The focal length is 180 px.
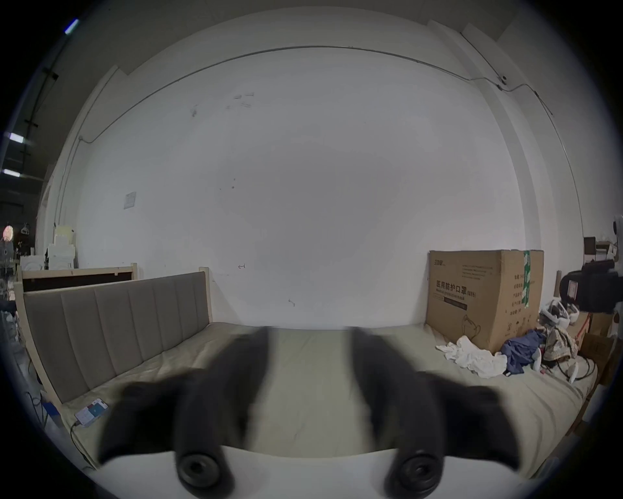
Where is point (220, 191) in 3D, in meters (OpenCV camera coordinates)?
(-0.647, -0.422, 1.172)

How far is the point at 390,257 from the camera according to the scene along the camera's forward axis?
3.659 feet

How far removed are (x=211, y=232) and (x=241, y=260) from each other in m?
0.31

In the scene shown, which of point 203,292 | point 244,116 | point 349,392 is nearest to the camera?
point 349,392

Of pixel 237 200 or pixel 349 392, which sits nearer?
pixel 349 392

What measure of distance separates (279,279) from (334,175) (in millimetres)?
762

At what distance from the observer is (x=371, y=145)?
113.0 cm

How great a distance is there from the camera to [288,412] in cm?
40.7

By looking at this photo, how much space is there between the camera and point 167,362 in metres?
0.54

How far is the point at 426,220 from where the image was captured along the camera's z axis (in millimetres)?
1103

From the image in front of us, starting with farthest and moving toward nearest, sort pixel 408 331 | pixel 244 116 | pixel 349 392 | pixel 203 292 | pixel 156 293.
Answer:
pixel 244 116 → pixel 203 292 → pixel 408 331 → pixel 156 293 → pixel 349 392

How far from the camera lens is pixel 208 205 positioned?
46.24 inches

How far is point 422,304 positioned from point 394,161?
1.02 m

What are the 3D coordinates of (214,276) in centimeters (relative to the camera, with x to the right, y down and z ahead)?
(-67.4, 18.0, 116.3)

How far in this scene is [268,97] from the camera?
1175 mm

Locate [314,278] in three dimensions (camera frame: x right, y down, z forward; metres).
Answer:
(0.018, 0.177, 1.134)

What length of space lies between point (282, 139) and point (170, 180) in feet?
3.30

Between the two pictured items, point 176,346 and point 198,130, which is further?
point 198,130

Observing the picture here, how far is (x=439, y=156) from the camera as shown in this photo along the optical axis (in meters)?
1.10

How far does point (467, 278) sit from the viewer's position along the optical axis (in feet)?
2.31

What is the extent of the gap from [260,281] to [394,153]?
1285 millimetres

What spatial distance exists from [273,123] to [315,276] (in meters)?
1.16

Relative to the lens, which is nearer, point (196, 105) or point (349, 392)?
point (349, 392)
